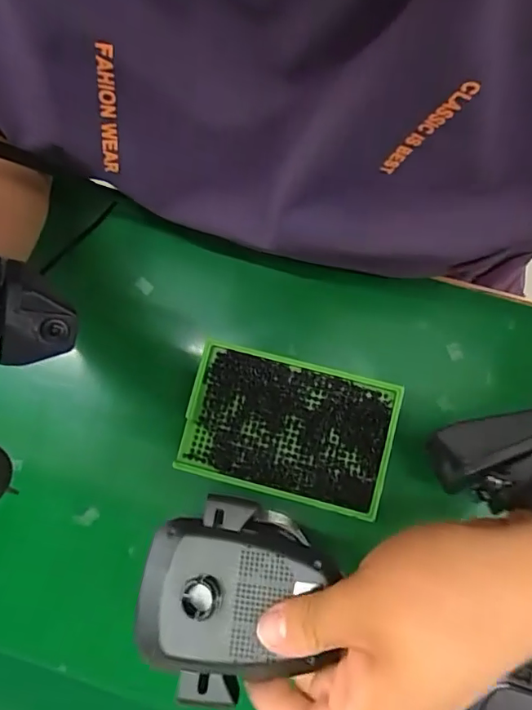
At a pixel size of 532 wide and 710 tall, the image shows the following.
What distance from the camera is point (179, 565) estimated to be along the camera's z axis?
9.86 inches

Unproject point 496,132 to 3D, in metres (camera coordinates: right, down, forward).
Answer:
(0.097, -0.094, 0.211)

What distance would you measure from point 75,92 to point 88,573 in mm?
355

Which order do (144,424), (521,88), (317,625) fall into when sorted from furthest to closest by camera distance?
(144,424)
(317,625)
(521,88)

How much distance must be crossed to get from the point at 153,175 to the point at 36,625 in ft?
1.103

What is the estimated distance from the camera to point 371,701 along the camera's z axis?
0.189 metres

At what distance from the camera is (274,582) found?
0.804 feet

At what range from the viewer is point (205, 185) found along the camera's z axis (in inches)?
11.27

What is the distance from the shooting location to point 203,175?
0.923 ft

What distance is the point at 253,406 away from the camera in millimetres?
342

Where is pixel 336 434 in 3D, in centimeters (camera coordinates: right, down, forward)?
(4.8, 5.4, 34.0)

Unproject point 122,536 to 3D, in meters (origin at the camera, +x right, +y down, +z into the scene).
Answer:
(-0.126, 0.159, 0.439)

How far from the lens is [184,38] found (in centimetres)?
22.6

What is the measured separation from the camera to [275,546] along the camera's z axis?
25.4 centimetres

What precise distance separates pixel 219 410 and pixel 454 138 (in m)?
0.218

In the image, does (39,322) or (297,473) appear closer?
(39,322)

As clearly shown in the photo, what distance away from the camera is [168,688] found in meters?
0.406

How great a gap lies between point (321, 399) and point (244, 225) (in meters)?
0.127

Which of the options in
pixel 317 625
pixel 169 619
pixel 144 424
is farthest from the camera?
pixel 144 424

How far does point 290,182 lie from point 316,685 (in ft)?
0.843

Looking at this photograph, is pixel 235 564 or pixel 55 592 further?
pixel 55 592

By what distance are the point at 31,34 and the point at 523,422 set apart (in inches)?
11.19
